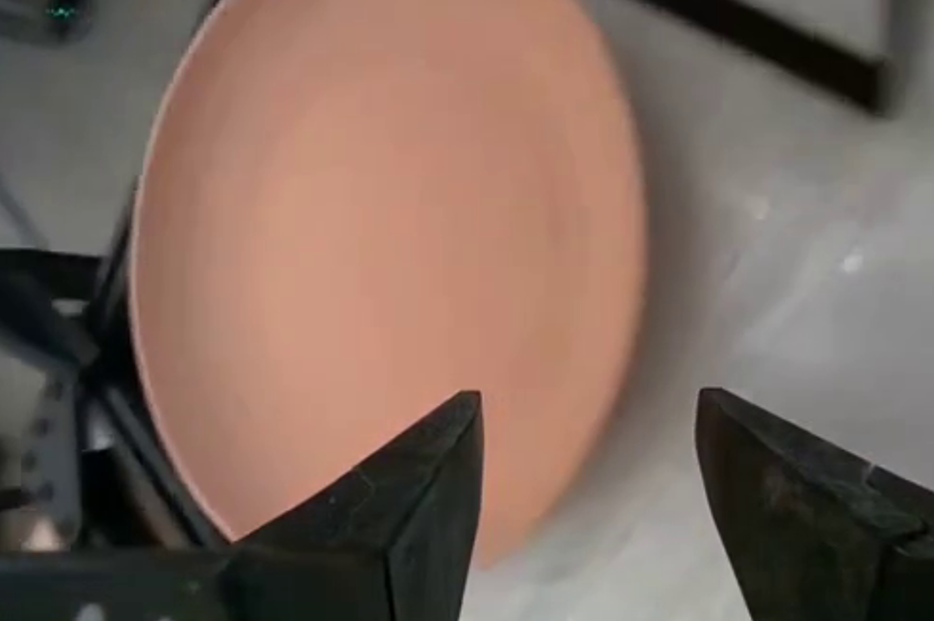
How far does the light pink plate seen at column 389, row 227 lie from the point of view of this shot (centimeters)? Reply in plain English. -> It's roughly 20.6 cm from the lens.
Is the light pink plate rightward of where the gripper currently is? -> no
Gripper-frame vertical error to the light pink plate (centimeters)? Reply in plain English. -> Shift 1.1 cm up to line up.
